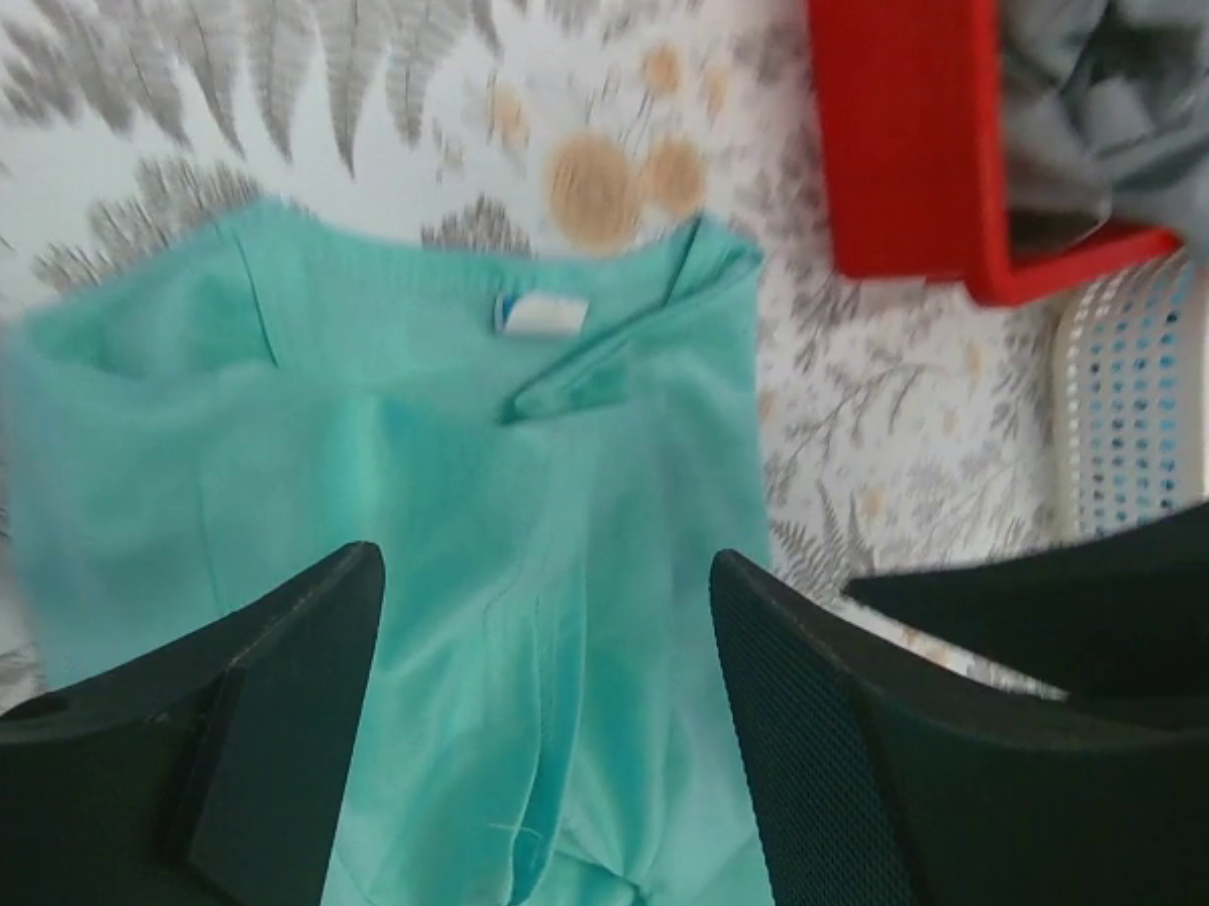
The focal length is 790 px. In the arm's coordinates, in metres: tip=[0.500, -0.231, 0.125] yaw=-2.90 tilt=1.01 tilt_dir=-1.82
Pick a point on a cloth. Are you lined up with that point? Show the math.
Cloth: at (525, 440)
Spot straight below the gripper: (345, 519)
Gap right in the picture ≈ 0.055 m
Gap up in the picture ≈ 0.022 m
Picture right, in the arm's axes = (cos(yaw), sin(yaw)) = (cos(-2.90), sin(-2.90)) = (-0.971, -0.239)
Picture up, in the arm's axes = (-sin(yaw), cos(yaw)) = (0.239, -0.971)
Move = gap right × picture right + gap up × picture up = 0.055 × (-0.971, -0.239) + 0.022 × (0.239, -0.971) = (-0.048, -0.035) m
Goal = tip + move = (0.500, -0.231) + (-0.048, -0.035) = (0.452, -0.266) m
Distance to move = √((-0.048)² + (-0.035)²) = 0.059 m
Lined up (within 0.02 m)? 0.059 ≥ 0.02, so no
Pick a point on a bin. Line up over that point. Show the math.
Bin: at (907, 140)
Spot straight below the gripper: (345, 519)
Gap right in the picture ≈ 0.206 m
Gap up in the picture ≈ 0.139 m
Picture right, in the arm's axes = (cos(yaw), sin(yaw)) = (cos(-2.90), sin(-2.90)) = (-0.971, -0.239)
Picture up, in the arm's axes = (-sin(yaw), cos(yaw)) = (0.239, -0.971)
Move = gap right × picture right + gap up × picture up = 0.206 × (-0.971, -0.239) + 0.139 × (0.239, -0.971) = (-0.167, -0.184) m
Goal = tip + move = (0.500, -0.231) + (-0.167, -0.184) = (0.333, -0.415) m
Distance to move = √((-0.167)² + (-0.184)²) = 0.248 m
Lined up to begin with (within 0.02 m)? 0.248 ≥ 0.02, so no
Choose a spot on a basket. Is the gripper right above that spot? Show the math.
Basket: at (1129, 400)
Spot straight below the gripper: (345, 519)
Gap right in the picture ≈ 0.438 m
Gap up in the picture ≈ 0.047 m
Picture right, in the arm's axes = (cos(yaw), sin(yaw)) = (cos(-2.90), sin(-2.90)) = (-0.971, -0.239)
Picture up, in the arm's axes = (-sin(yaw), cos(yaw)) = (0.239, -0.971)
Move = gap right × picture right + gap up × picture up = 0.438 × (-0.971, -0.239) + 0.047 × (0.239, -0.971) = (-0.414, -0.150) m
Goal = tip + move = (0.500, -0.231) + (-0.414, -0.150) = (0.086, -0.381) m
Distance to move = √((-0.414)² + (-0.150)²) = 0.440 m
Lined up (within 0.02 m)? 0.440 ≥ 0.02, so no
